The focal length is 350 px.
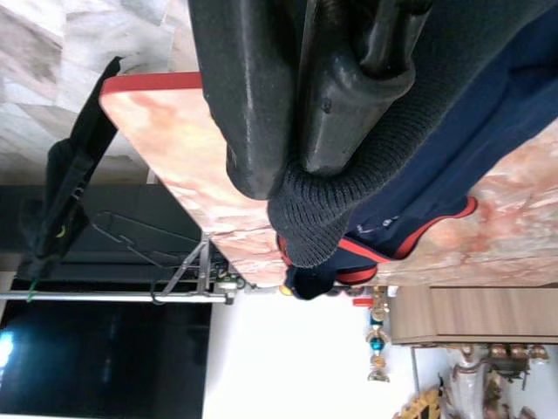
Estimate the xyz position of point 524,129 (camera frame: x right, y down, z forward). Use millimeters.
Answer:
(183, -62, 255)

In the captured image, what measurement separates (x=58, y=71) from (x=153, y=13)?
0.480m

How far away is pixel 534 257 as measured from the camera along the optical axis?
64.8 cm

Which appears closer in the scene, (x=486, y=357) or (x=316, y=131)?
(x=316, y=131)

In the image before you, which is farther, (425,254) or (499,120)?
(425,254)

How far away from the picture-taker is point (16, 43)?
111.2 centimetres

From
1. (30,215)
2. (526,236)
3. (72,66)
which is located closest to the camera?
(526,236)

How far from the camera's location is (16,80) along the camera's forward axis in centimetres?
127.4

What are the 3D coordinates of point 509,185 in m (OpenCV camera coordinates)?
(0.257, -0.031, 0.383)

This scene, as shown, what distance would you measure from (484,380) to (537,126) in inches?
54.40

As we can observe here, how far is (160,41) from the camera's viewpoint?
1.084 metres

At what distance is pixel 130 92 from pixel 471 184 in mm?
309

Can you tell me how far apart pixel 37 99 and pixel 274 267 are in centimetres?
127.8

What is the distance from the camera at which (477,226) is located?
49.6 cm

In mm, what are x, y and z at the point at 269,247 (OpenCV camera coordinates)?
(-15, 54, 563)

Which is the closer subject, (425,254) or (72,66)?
(425,254)

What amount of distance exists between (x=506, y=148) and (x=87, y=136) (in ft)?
3.464

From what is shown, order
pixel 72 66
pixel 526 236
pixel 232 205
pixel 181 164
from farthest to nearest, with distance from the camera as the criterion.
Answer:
pixel 72 66 > pixel 526 236 > pixel 232 205 > pixel 181 164

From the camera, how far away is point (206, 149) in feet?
0.928

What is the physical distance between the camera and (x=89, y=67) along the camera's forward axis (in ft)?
3.939

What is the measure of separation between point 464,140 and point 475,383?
138.8 cm

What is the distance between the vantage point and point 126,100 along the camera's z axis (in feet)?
0.773

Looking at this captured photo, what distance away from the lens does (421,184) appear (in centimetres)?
31.9
